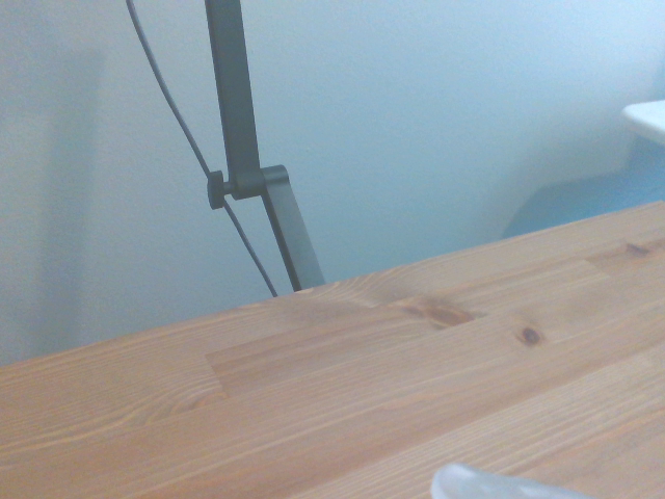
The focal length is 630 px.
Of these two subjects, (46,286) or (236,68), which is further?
(46,286)

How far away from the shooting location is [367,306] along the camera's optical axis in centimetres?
49.0

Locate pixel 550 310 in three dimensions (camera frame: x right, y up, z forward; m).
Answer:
(0.175, -0.042, 0.500)

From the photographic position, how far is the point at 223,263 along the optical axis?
85.8 centimetres

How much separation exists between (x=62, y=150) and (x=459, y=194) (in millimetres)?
578

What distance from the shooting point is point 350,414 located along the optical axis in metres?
0.389

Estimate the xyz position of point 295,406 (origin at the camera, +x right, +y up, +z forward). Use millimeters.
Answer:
(-21, -93, 391)

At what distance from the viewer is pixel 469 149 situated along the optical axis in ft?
3.108

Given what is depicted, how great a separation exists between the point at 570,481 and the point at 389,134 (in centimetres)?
59.6

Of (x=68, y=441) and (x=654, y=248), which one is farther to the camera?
(x=654, y=248)

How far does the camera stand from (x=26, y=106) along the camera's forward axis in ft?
2.139

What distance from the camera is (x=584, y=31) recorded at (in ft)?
3.023

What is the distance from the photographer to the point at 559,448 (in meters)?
0.376

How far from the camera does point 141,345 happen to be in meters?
0.433

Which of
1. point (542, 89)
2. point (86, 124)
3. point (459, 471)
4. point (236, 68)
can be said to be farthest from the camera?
point (542, 89)

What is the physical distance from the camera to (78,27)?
0.634 meters

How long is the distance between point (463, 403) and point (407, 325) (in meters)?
0.084

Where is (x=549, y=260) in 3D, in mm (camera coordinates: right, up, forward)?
(197, -3, 568)

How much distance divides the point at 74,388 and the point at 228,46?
0.932 feet

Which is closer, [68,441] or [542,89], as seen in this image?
[68,441]

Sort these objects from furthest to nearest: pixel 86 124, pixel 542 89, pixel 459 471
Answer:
pixel 542 89, pixel 86 124, pixel 459 471

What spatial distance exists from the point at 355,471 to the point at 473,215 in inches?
28.97

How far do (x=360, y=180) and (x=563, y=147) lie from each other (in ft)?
1.230
